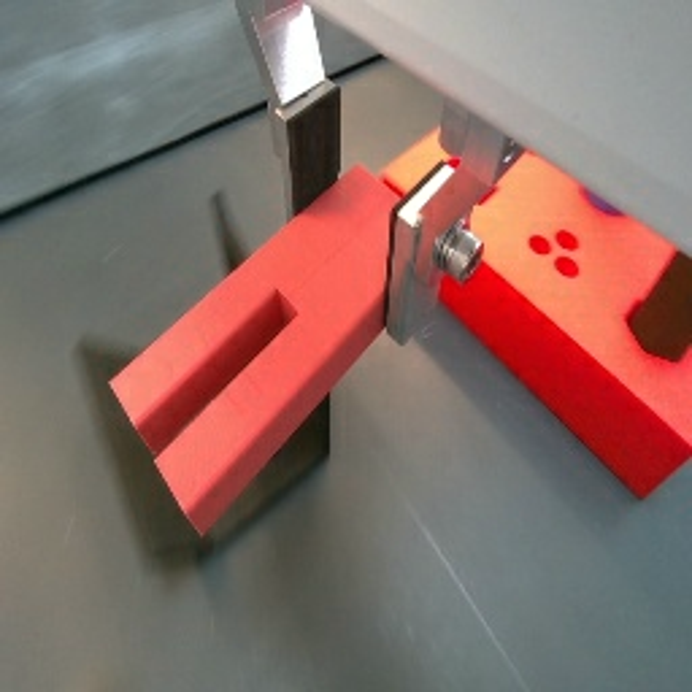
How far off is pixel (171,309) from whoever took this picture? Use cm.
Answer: 31.3 centimeters
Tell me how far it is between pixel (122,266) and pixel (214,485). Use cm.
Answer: 27.0 centimeters
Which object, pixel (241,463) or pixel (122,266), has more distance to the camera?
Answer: Pixel (122,266)
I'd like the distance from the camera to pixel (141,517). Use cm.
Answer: 20.5 centimeters
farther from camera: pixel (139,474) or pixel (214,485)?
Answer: Pixel (139,474)
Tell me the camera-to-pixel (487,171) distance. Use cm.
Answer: 10.4 centimeters
